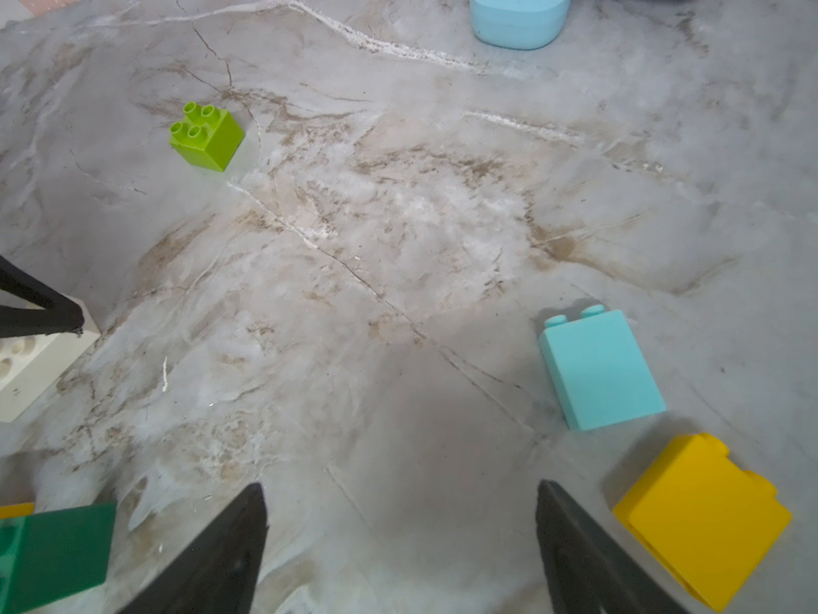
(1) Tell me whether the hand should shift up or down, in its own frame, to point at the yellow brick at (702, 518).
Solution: down
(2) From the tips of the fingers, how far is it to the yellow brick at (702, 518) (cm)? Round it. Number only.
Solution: 10
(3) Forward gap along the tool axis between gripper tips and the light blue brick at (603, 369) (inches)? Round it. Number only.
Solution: 2
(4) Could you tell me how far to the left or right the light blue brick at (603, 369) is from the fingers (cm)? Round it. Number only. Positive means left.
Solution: -8
